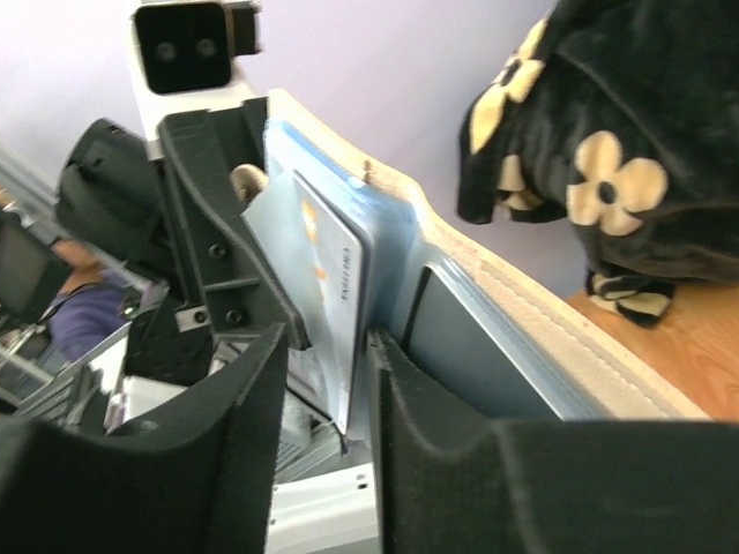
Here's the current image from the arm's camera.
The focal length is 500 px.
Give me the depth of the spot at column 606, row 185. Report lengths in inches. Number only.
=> 18.0
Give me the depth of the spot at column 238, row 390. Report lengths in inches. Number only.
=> 3.7
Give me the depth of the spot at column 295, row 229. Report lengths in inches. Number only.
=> 5.8
